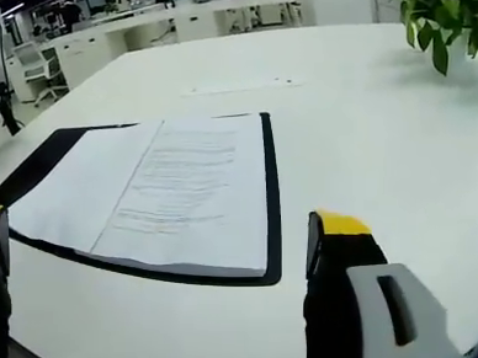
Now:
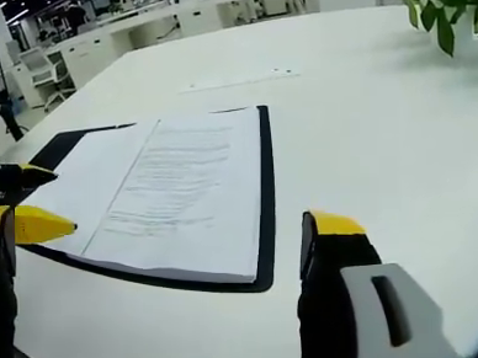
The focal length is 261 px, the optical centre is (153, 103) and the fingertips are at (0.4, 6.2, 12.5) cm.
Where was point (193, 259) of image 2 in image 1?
[204, 255]
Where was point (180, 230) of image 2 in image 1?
[191, 228]
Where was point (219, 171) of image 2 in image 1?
[226, 173]
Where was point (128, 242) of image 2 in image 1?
[139, 239]
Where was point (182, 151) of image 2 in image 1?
[188, 153]
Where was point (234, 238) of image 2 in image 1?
[243, 235]
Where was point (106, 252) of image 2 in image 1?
[116, 249]
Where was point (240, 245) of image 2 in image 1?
[249, 242]
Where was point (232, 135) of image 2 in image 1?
[236, 139]
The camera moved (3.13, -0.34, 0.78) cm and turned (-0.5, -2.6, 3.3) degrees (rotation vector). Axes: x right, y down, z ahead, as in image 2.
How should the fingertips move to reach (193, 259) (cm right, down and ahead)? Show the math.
In image 1: (204, 255)
Lens distortion: too large to triangulate
Depth ≈ 20.8 cm
Right of the camera ≈ 3.7 cm
Down from the camera ≈ 14.4 cm
From the fingertips = (right, down, depth) − fingertips = (3.7, 14.4, 20.8) − (0.4, 6.2, 12.5) = (3.3, 8.2, 8.3) cm
Between the fingers? no
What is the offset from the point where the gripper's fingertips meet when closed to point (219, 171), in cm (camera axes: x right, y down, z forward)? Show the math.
In image 1: (226, 173)
Lens distortion: small
Corrected for the turn = (226, 173) rotated by (0.5, 2.6, -3.3) degrees = (243, 167)
Disparity in x = 243 − 219 = 24 px
Pixels from centre = 243 − 153 = 90 px
Depth = (focal length × move right − pixels from centre × move ahead) / disparity = (261 × 3.13 − 90 × 0.78) / 24 = (816.93 − 70.2) / 24 = 746.73 / 24 = 31.1 cm
Right of the camera ≈ 8.4 cm
Down from the camera ≈ 8.5 cm
From the fingertips = (right, down, depth) − fingertips = (8.4, 8.5, 31.1) − (0.4, 6.2, 12.5) = (8.0, 2.3, 18.6) cm
Between the fingers? no
